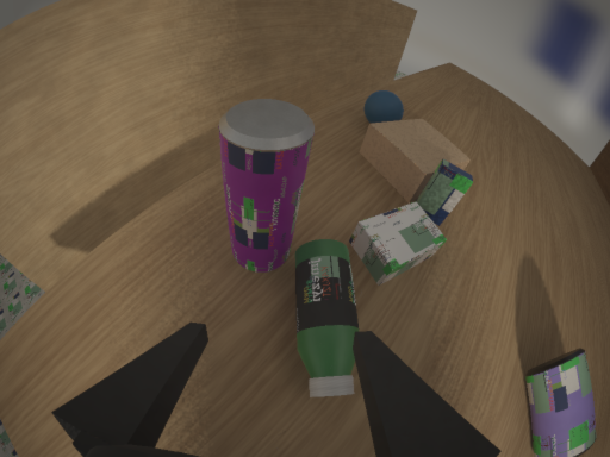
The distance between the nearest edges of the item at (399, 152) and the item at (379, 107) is 2.2 cm.
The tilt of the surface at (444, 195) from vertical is 0°.
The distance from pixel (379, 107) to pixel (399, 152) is 12.1 cm.
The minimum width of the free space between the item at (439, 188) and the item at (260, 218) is 15.8 cm.
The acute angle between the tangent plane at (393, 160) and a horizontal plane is 90°.
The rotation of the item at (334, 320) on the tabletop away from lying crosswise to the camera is 88°.
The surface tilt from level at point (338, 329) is 5°.
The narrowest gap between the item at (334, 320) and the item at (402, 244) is 2.3 cm.
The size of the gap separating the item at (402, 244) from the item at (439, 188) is 2.1 cm.
